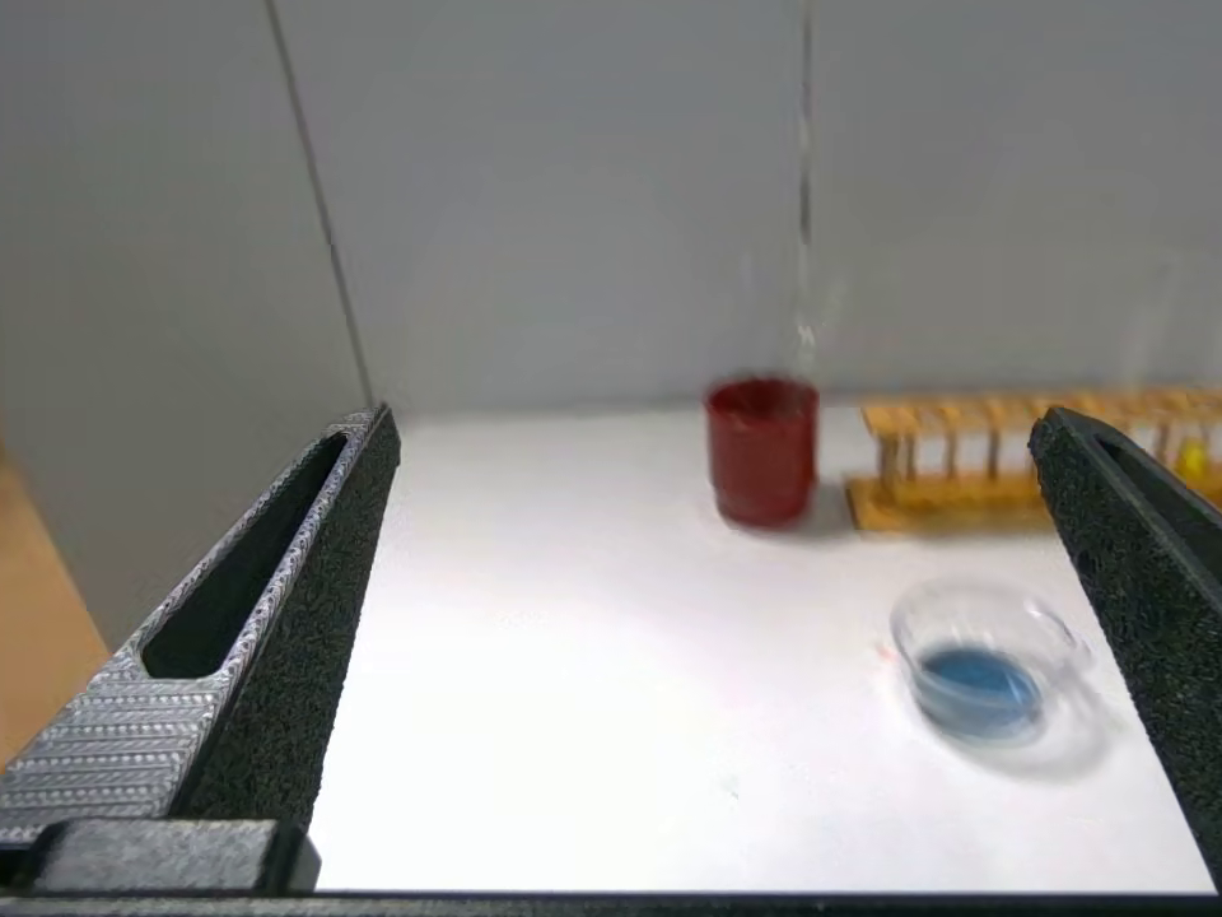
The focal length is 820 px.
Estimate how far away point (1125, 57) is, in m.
0.615
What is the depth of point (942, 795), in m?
0.377
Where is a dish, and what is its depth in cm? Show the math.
Pixel: (1027, 617)
Opposite edges: (914, 588), (1042, 716)
Size in the image = sqrt((1042 - 914)**2 + (716 - 588)**2) = 181 px
Real size ~ 9.7 cm
Depth = focal length * real size / size in the image = 820 * 9.7 / 181 = 43.9 cm
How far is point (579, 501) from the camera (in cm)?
62.0
